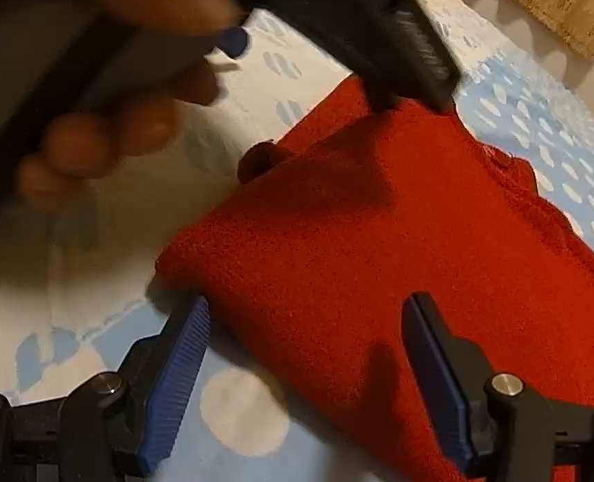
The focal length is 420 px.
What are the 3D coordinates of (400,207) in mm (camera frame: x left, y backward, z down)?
(-44, -175, -13)

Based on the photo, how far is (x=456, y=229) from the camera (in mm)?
189

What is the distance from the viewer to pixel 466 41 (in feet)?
1.950

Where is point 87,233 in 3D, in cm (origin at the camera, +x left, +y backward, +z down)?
(6.9, -12.8, -0.1)

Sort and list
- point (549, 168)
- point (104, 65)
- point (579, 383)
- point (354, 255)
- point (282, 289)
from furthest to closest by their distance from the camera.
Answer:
point (549, 168), point (579, 383), point (354, 255), point (282, 289), point (104, 65)

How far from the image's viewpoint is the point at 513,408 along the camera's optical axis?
70mm

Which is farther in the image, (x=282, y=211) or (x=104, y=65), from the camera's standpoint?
(x=282, y=211)

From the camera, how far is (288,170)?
154mm

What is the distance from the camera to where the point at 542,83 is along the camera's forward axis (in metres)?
0.782

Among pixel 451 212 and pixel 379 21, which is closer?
pixel 379 21

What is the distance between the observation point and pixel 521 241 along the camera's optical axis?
8.98 inches

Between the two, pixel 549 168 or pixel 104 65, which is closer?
pixel 104 65

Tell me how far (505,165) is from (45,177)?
0.303m

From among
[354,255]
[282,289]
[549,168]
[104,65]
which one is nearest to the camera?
[104,65]

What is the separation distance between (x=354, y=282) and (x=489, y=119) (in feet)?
1.057

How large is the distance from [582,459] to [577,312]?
0.607 ft

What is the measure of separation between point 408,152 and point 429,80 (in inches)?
3.04

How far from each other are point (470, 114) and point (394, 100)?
0.209 meters

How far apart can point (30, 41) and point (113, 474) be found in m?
0.087

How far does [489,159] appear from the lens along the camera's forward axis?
0.273 meters

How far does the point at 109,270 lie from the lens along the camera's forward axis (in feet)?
0.407

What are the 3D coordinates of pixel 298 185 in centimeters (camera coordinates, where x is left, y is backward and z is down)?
(0.0, -15.3, -2.0)

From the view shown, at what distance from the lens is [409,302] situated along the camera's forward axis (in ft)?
0.375
